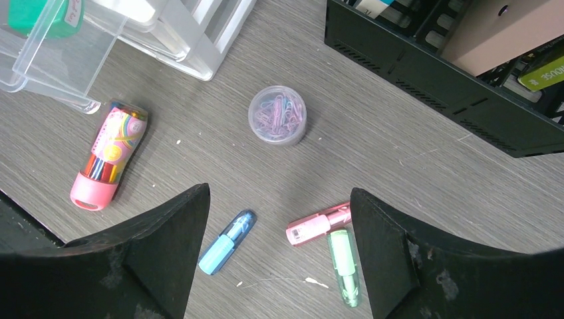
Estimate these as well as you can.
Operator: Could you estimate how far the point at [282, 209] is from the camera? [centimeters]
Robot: About 33.8 centimeters.
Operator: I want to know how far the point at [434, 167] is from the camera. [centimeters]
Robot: Close to 32.4 centimeters.
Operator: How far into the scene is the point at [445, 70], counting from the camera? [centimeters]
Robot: It's roughly 25.2 centimeters from the lens.
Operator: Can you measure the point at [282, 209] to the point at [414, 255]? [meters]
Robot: It's about 0.265 meters.
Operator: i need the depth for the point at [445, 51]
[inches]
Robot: It's 11.7 inches away.
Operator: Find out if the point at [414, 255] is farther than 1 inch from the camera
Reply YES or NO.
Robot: YES
